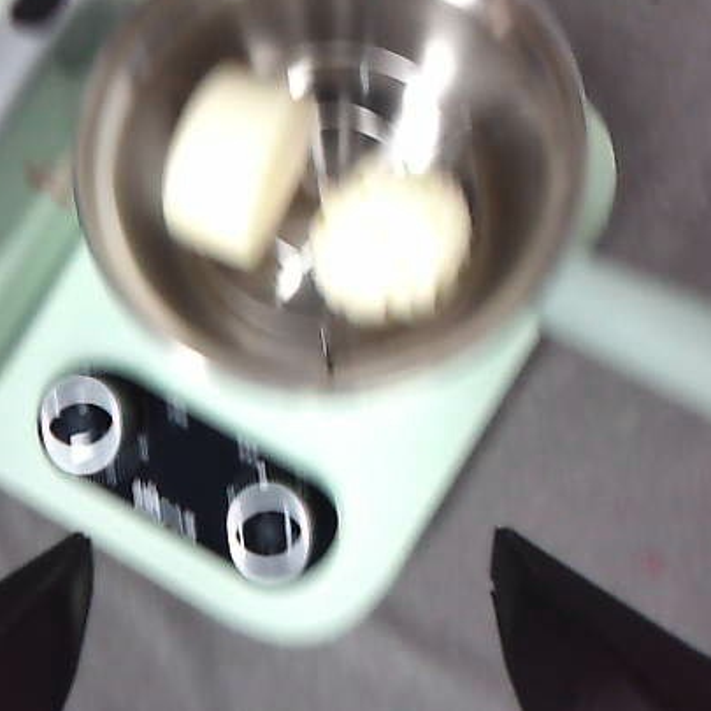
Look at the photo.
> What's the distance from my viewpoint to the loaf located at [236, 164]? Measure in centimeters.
26.0 cm
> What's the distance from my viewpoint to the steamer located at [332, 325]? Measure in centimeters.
26.3 cm
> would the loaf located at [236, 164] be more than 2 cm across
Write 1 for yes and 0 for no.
1
